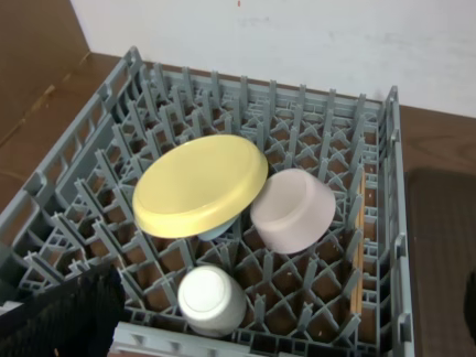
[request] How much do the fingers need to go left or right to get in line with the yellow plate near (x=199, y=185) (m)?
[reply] 0.109 m left, more or less.
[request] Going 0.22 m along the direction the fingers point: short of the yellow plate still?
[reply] Yes.
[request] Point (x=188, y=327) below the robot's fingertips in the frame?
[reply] Yes.
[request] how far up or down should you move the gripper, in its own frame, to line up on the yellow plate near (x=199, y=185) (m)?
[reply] The gripper should go 0.150 m down.
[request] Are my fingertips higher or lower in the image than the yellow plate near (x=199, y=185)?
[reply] In the image, the fingertips appear lower than the yellow plate near (x=199, y=185).
